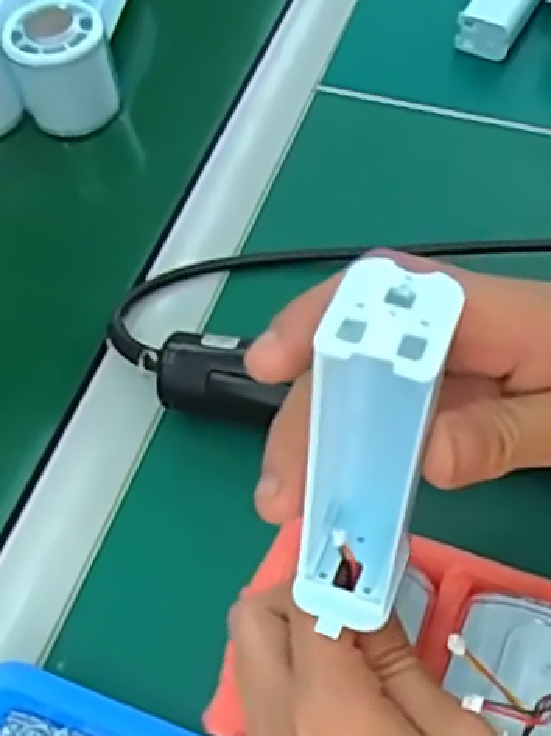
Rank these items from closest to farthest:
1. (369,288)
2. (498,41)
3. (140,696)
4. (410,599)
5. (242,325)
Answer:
(369,288) → (410,599) → (140,696) → (242,325) → (498,41)

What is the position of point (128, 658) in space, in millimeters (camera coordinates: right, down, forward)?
(-64, 127, 391)

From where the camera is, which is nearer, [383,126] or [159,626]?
[159,626]

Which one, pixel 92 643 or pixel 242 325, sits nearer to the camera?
pixel 92 643

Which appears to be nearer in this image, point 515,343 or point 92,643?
point 515,343

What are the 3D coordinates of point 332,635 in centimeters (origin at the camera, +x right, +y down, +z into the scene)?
(1.5, 7.2, 23.8)

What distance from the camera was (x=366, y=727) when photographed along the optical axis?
222 mm

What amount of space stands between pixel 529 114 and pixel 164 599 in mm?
342

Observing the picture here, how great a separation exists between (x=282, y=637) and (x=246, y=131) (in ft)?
1.189

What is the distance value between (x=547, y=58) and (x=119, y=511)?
0.395 metres

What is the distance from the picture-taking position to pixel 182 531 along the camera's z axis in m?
0.417

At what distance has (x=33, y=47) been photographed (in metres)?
0.513

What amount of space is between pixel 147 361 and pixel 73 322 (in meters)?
0.652

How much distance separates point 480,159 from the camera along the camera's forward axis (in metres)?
0.541

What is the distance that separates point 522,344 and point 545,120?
0.345 m

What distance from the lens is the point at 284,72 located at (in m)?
0.554

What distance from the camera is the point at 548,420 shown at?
0.741 feet

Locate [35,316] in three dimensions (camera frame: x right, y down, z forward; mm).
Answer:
(-274, -58, 1035)

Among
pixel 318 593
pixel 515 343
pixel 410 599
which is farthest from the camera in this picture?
pixel 410 599

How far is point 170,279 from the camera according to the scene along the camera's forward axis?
0.473 metres

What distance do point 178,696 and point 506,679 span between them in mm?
157

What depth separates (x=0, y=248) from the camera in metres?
0.998

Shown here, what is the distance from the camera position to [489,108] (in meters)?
0.527
